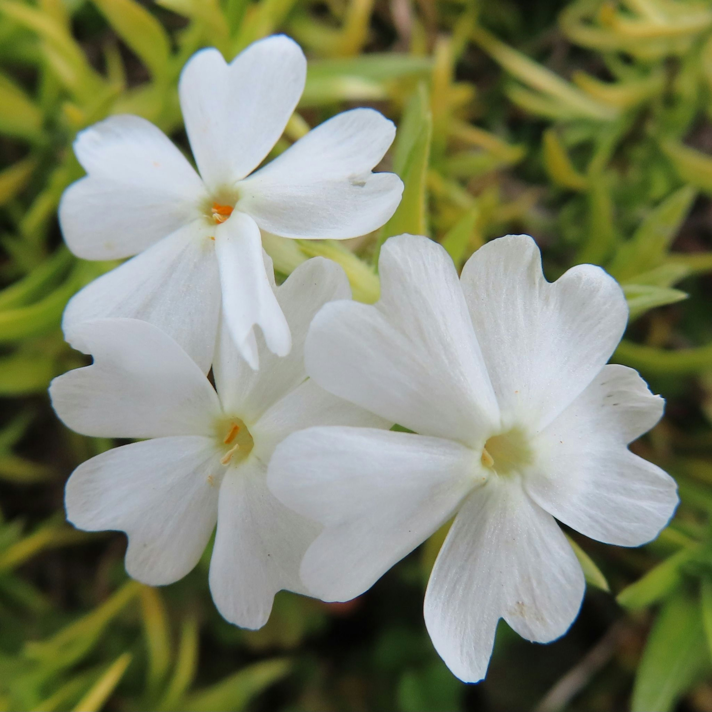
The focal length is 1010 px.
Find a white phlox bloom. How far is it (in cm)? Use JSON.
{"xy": [474, 441], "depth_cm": 4.4}
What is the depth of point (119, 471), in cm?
4.6
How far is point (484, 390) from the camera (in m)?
0.044
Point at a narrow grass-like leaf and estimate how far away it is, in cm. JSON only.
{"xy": [656, 581], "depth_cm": 5.5}
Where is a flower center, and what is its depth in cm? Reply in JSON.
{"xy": [507, 452], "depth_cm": 4.6}
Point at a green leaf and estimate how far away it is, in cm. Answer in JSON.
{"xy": [412, 168], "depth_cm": 5.2}
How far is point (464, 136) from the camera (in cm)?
7.5
